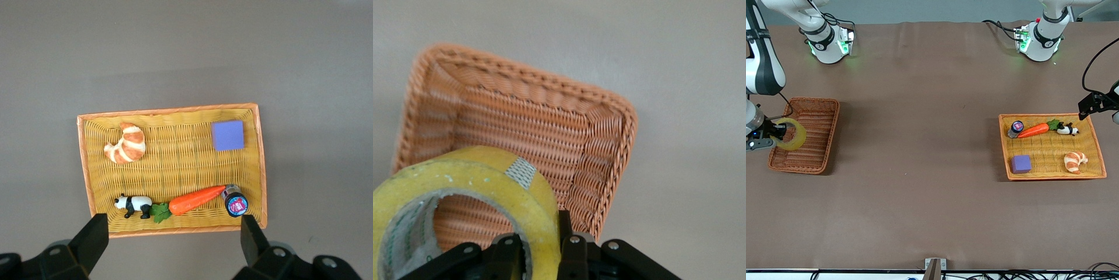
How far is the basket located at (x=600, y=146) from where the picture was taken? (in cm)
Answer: 28.5 centimetres.
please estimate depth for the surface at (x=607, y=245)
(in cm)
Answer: 11.1 centimetres.
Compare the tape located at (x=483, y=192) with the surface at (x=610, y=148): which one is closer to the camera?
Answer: The tape located at (x=483, y=192).
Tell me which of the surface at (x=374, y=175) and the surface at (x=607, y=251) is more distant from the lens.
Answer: The surface at (x=374, y=175).
